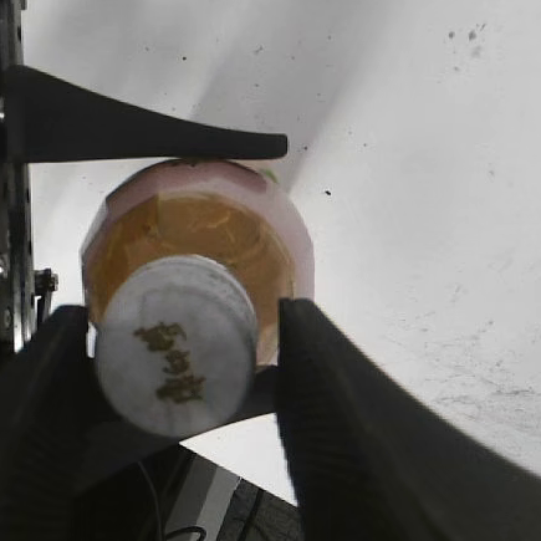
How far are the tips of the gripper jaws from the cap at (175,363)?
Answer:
roughly 1.3 centimeters
